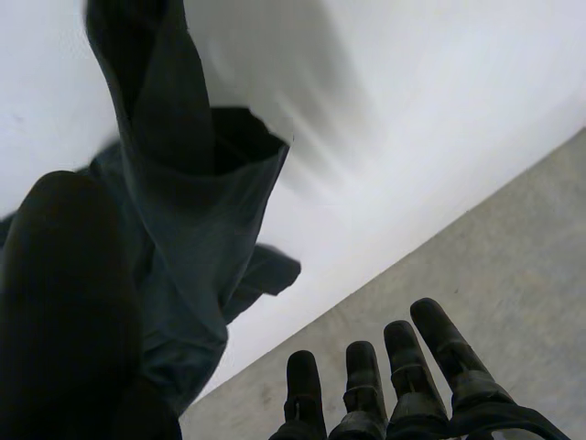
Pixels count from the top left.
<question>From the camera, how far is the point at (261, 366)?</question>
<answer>73.4 centimetres.</answer>
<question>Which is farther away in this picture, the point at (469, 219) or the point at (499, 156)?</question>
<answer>The point at (469, 219).</answer>
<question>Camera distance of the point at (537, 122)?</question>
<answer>46.9 centimetres.</answer>
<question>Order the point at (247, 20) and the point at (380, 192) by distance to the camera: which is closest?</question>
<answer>The point at (247, 20).</answer>
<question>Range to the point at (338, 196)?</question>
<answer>46.3 centimetres.</answer>
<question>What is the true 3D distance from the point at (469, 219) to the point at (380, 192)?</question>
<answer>24.4 centimetres.</answer>
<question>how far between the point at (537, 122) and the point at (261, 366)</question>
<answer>63.5 centimetres.</answer>
